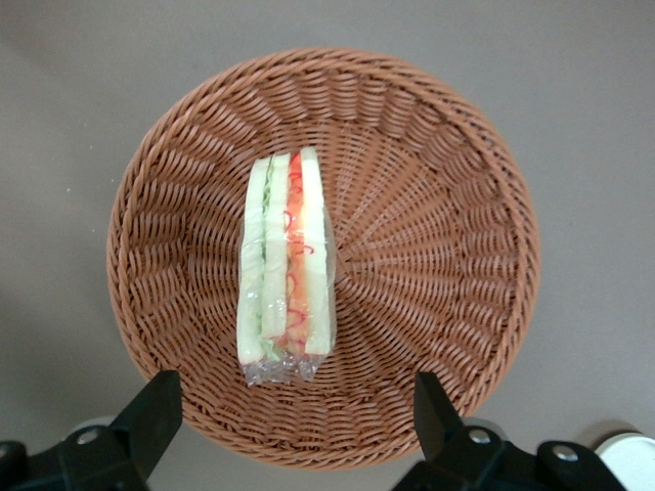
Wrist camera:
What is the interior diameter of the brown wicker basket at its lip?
272 millimetres.
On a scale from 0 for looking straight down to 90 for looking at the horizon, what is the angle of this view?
8°.
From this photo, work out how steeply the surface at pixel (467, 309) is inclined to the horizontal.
62°.
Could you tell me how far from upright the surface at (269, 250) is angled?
43°.
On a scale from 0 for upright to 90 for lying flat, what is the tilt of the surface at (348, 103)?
27°.
